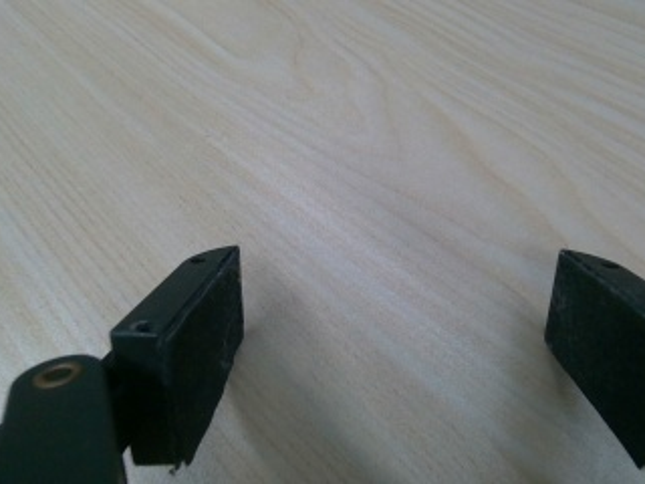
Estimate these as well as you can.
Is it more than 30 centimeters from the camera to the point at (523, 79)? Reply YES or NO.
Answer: NO
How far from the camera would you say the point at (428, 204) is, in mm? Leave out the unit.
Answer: 124
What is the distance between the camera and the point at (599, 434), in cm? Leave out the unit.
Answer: 9.2
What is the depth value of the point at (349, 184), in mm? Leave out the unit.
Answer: 129
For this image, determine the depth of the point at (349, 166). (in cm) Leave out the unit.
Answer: 13.2
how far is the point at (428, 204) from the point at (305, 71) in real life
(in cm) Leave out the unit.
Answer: 6.7
